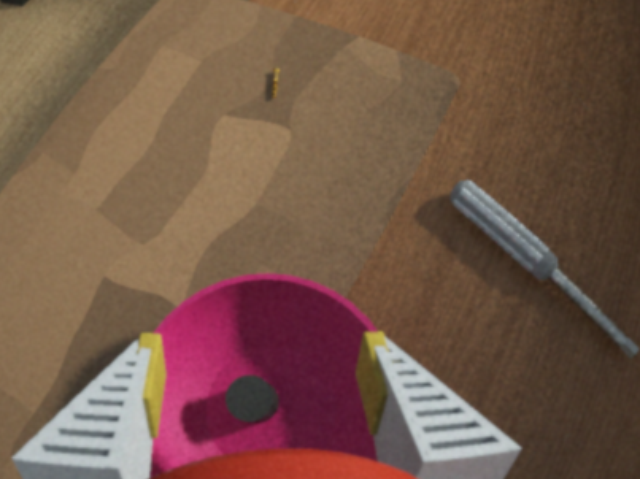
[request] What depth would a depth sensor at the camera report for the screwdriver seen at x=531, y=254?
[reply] Approximately 26.8 cm
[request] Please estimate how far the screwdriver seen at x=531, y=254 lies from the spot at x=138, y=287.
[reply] Approximately 22.3 cm
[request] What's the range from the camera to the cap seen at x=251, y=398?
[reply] Approximately 23.4 cm
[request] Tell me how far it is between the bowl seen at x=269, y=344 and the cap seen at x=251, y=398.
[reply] Approximately 3.9 cm
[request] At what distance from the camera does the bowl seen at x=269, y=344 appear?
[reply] Approximately 26.7 cm
